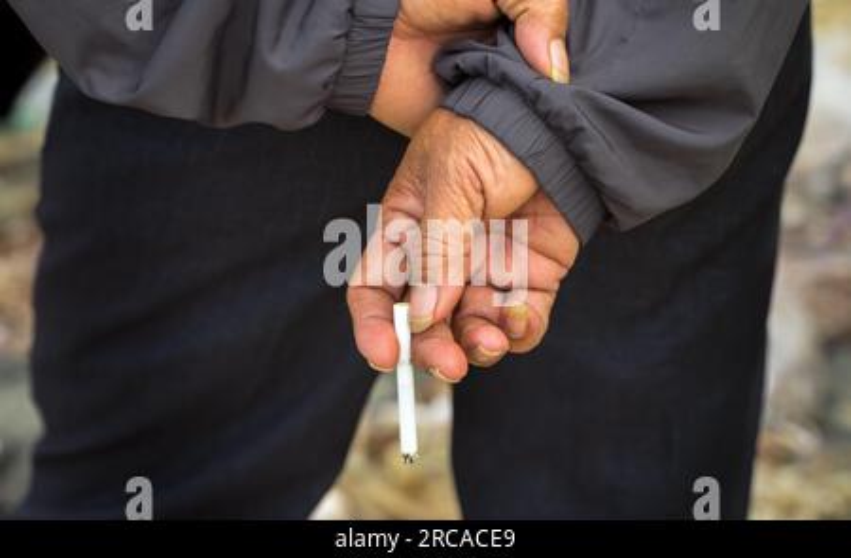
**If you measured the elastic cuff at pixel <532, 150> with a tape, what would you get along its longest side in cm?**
Roughly 8.6 cm

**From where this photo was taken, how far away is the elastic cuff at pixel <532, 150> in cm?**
Roughly 81.5 cm

